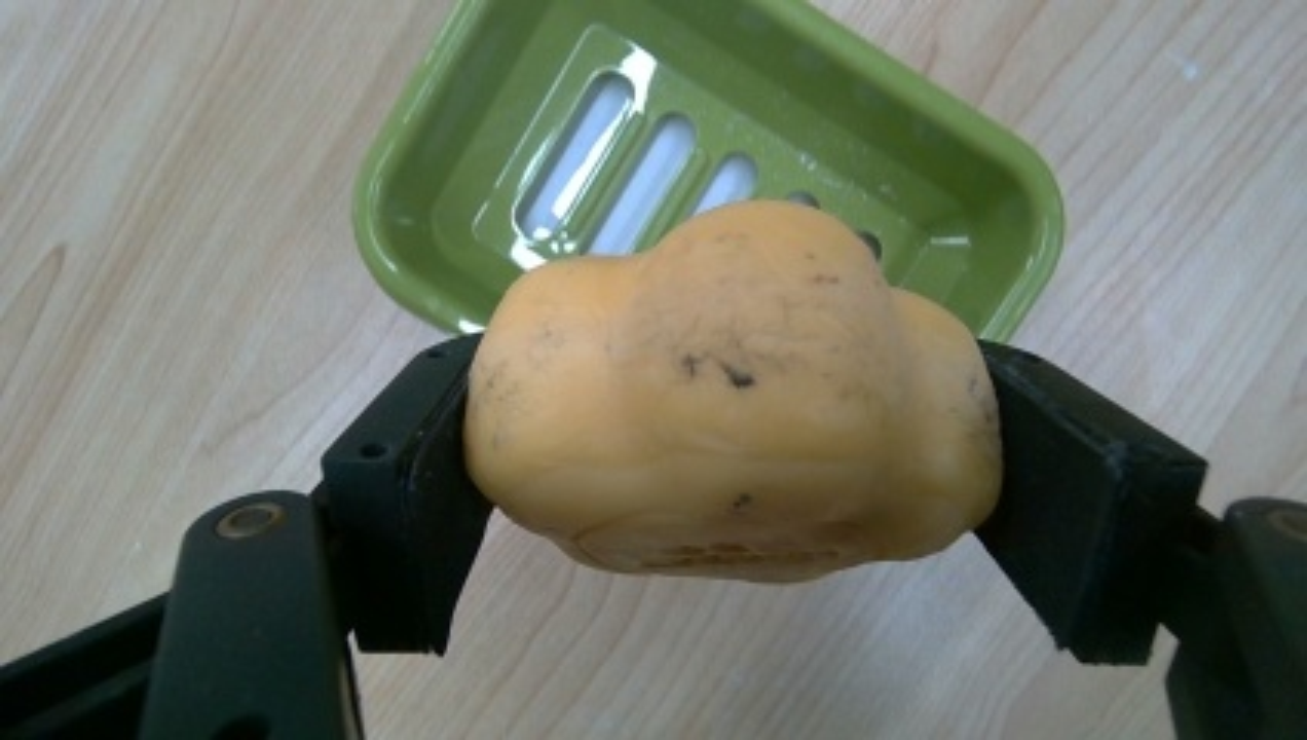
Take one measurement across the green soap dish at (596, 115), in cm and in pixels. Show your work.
True span ~ 13.6 cm
Edge pixels: (365, 163), (1046, 171)
Apparent span = sqrt((1046 - 365)**2 + (171 - 163)**2) = 681 px
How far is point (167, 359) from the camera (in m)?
0.174
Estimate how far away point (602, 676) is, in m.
0.179
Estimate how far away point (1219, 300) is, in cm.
17.1
